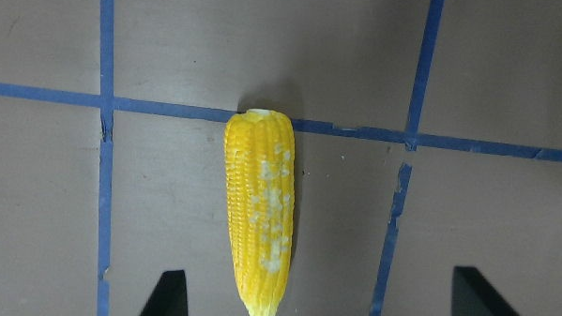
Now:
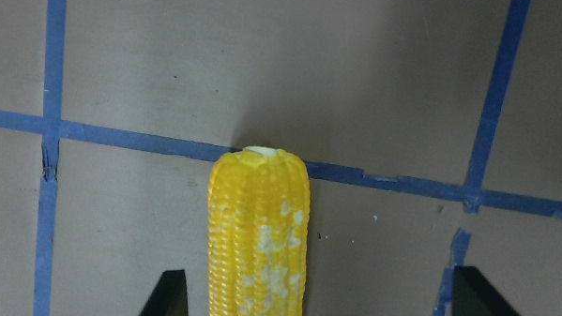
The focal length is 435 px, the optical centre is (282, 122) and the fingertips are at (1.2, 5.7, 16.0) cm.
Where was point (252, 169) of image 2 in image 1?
[254, 123]
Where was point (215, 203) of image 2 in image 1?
[229, 148]
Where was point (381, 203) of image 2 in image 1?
[346, 147]
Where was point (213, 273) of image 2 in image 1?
[230, 197]
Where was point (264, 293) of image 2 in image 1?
[266, 207]
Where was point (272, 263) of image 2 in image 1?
[270, 187]
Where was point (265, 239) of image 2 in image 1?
[265, 170]
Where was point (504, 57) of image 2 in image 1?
[428, 37]
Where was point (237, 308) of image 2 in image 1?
[248, 219]
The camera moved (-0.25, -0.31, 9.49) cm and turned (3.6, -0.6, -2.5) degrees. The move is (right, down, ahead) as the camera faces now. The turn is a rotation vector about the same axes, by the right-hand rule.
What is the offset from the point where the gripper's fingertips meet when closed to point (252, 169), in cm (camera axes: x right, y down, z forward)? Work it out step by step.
Same point in image 1: (254, 123)
Lens distortion: small
With the camera's turn undone = (254, 123) rotated by (-3.6, 0.6, 2.5) degrees = (258, 149)
Shift in y = 149 - 169 = -20 px
Pixels from centre = 149 - 122 = 27 px
Depth = (focal length * move down - pixels from centre * move ahead) / shift = (435 * (-0.31) - 27 * 9.49) / (-20) = (-134.85 - 256.23) / (-20) = -391.08 / (-20) = 19.6 cm
Right of the camera = (x - centre x) * depth / focal length = (252 - 282) * 19.6 / 435 = -1.4 cm
Down from the camera = (y - centre y) * depth / focal length = (169 - 122) * 19.6 / 435 = 2.1 cm
Offset = (right, down, depth) - fingertips = (-1.4, 2.1, 19.6) - (1.2, 5.7, 16.0) = (-2.6, -3.6, 3.6) cm
Would the fingertips close on that exact spot? no
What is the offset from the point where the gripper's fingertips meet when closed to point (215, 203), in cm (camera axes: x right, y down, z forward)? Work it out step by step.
Same point in image 1: (229, 148)
Lens distortion: small
With the camera's turn undone = (229, 148) rotated by (-3.6, 0.6, 2.5) degrees = (232, 173)
Shift in y = 173 - 203 = -30 px
Pixels from centre = 173 - 122 = 51 px
Depth = (focal length * move down - pixels from centre * move ahead) / shift = (435 * (-0.31) - 51 * 9.49) / (-30) = (-134.85 - 483.99) / (-30) = -618.84 / (-30) = 20.6 cm
Right of the camera = (x - centre x) * depth / focal length = (215 - 282) * 20.6 / 435 = -3.2 cm
Down from the camera = (y - centre y) * depth / focal length = (203 - 122) * 20.6 / 435 = 3.8 cm
Offset = (right, down, depth) - fingertips = (-3.2, 3.8, 20.6) - (1.2, 5.7, 16.0) = (-4.4, -1.9, 4.6) cm
Would the fingertips close on that exact spot? no
